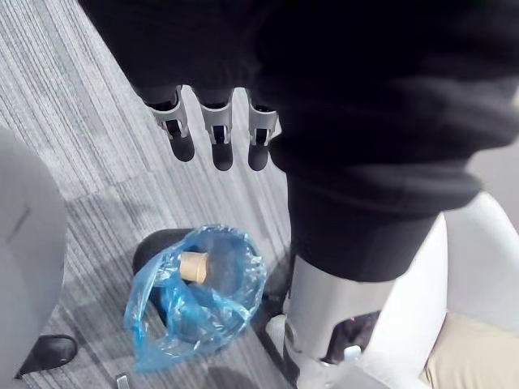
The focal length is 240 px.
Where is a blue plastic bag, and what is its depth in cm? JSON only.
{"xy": [208, 314], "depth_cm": 49.1}
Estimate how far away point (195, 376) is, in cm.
67.5
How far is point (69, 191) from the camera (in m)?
0.502
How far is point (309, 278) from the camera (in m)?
0.078
